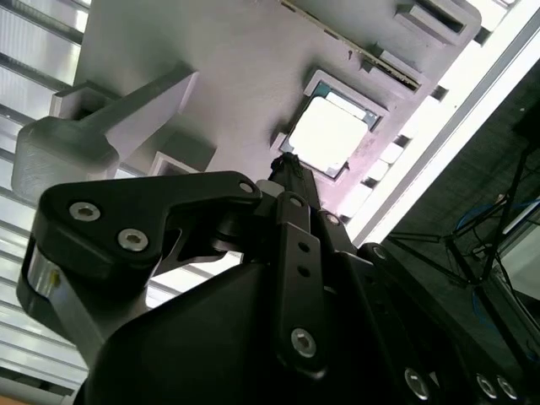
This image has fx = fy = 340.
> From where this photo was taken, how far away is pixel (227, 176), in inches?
4.6 in.
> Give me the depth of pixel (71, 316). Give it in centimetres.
It's about 7.2 cm away.
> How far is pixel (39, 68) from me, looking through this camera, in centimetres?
Maybe 23.8 cm.
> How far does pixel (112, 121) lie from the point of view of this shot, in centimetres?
It's 13.1 cm away.
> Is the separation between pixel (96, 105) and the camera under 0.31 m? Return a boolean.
true
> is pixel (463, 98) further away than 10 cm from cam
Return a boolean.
true
